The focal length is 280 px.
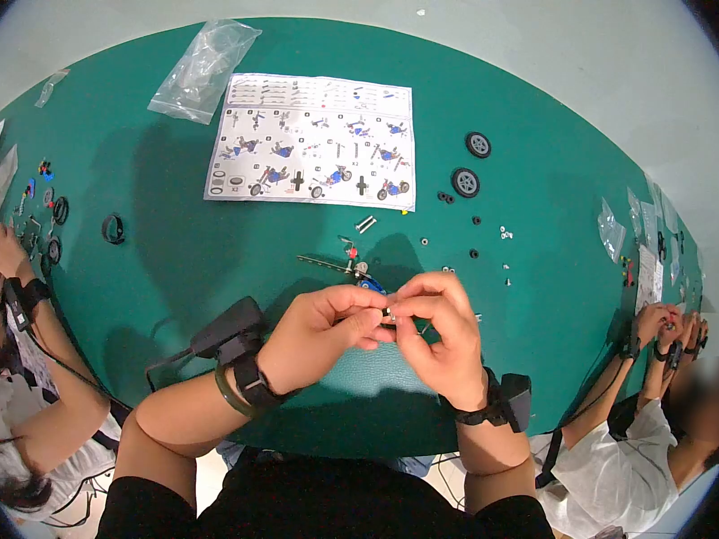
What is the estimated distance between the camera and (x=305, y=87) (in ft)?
0.906

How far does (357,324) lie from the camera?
0.221m

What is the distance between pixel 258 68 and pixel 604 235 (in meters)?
0.610

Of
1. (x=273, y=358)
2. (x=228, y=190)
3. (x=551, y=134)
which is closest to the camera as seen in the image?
(x=273, y=358)

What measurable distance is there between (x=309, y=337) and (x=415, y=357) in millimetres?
91

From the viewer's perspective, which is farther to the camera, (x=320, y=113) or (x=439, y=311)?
(x=320, y=113)

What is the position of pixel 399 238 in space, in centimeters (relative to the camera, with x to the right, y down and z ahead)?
(4.3, -3.3, 29.5)

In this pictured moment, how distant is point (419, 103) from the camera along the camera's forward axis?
30.6 centimetres

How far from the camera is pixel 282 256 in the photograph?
27.2cm

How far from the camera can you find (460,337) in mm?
204

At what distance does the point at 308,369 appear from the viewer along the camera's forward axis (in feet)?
0.666

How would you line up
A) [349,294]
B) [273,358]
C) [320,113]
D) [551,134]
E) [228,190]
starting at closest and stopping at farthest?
1. [273,358]
2. [349,294]
3. [228,190]
4. [320,113]
5. [551,134]

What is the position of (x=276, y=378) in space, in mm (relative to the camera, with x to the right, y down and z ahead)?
(-64, 85, 197)

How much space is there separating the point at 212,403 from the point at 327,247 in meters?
0.193

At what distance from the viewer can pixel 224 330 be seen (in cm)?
20.6

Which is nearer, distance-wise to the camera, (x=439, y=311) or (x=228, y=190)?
(x=439, y=311)

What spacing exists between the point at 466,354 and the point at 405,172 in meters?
0.202

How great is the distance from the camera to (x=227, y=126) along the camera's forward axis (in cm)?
26.2

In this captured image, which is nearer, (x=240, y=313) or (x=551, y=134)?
(x=240, y=313)

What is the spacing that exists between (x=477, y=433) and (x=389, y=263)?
0.215m

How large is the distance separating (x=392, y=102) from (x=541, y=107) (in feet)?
0.935

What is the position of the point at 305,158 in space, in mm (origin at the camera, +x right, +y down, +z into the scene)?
(-58, -120, 280)

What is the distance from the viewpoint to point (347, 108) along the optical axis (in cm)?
29.1
